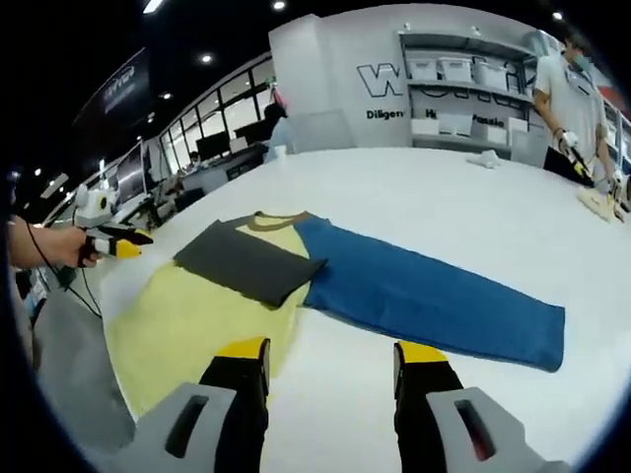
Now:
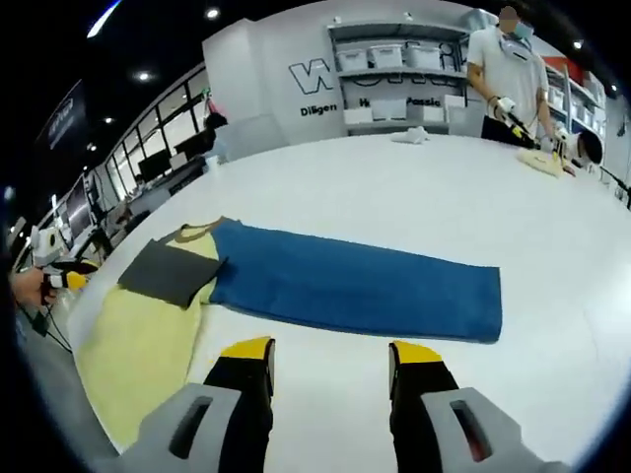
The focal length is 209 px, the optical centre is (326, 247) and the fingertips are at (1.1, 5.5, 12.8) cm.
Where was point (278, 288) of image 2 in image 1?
[385, 301]
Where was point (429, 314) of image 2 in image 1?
[506, 339]
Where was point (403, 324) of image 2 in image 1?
[487, 346]
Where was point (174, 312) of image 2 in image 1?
[253, 308]
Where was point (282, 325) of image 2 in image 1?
[391, 341]
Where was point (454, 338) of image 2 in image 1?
[524, 363]
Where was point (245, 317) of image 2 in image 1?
[348, 328]
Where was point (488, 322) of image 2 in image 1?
[552, 352]
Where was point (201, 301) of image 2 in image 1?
[297, 303]
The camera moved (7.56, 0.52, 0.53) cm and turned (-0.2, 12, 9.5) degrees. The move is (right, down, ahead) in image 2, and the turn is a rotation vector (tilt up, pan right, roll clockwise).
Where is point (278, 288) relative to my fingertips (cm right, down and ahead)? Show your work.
Same point in image 1: (385, 301)
Lens distortion: small
Corrected for the turn = (385, 301) rotated by (0.2, -12, -9.5) degrees = (348, 292)
Parallax in x = 348 − 278 = 70 px
Pixels from centre = 348 − 326 = 22 px
Depth = (focal length × move right − pixels from centre × move ahead) ÷ parallax = (209 × 7.56 − 22 × 0.53) ÷ 70 = (1580.04 − 11.66) ÷ 70 = 1568.38 ÷ 70 = 22.4 cm
Right of the camera ≈ -5.3 cm
Down from the camera ≈ 4.5 cm
Offset = (right, down, depth) − fingertips = (-5.3, 4.5, 22.4) − (1.1, 5.5, 12.8) = (-6.4, -1.0, 9.6) cm
Between the fingers? no
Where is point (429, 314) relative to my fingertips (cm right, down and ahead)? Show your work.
Same point in image 1: (506, 339)
Lens distortion: too large to triangulate
Estimated depth ≈ 15.6 cm
Right of the camera ≈ 8.7 cm
Down from the camera ≈ 5.7 cm
Offset = (right, down, depth) − fingertips = (8.7, 5.7, 15.6) − (1.1, 5.5, 12.8) = (7.6, 0.2, 2.8) cm
Between the fingers? no
